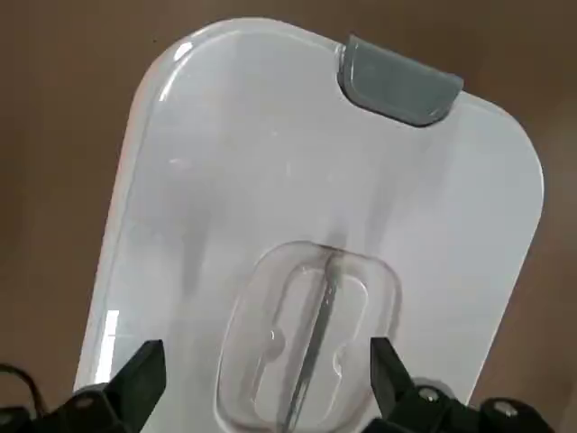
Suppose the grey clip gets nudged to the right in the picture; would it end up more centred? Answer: no
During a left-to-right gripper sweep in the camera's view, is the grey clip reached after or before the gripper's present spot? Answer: after
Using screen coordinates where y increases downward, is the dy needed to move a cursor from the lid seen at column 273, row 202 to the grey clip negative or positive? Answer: negative
